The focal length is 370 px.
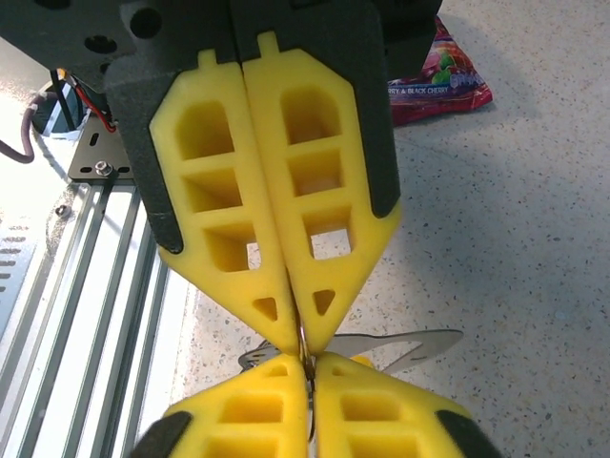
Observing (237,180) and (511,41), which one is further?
(511,41)

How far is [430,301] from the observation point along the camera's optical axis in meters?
0.280

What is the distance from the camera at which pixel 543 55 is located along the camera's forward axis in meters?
0.396

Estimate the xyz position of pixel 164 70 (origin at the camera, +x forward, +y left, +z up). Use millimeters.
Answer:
(72, 27, 31)

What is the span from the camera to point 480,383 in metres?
0.253

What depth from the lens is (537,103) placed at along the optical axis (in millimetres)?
366

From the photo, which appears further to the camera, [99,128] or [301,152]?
[99,128]

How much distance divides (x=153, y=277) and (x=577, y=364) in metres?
0.318

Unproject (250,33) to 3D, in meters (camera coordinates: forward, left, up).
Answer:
(0.069, 0.011, 0.037)

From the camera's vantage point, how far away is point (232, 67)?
2.78 inches

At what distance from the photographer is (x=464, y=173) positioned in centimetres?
33.1

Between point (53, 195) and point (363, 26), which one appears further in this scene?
point (53, 195)

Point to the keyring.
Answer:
(303, 342)

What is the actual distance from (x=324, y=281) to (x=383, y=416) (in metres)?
0.029

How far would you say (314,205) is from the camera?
0.076m

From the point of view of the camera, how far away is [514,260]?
0.961ft

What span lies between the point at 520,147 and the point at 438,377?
0.739 ft

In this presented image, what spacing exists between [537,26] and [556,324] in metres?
0.345
